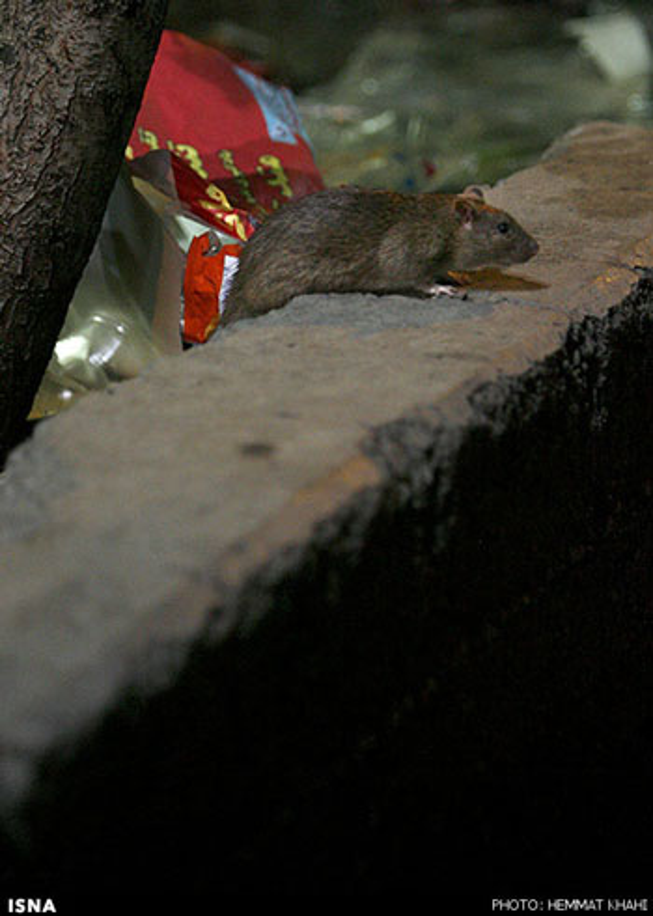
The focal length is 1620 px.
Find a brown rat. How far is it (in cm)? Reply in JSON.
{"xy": [370, 245], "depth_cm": 108.2}
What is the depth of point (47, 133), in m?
1.009
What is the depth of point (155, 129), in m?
1.334
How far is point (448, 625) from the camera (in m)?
0.844
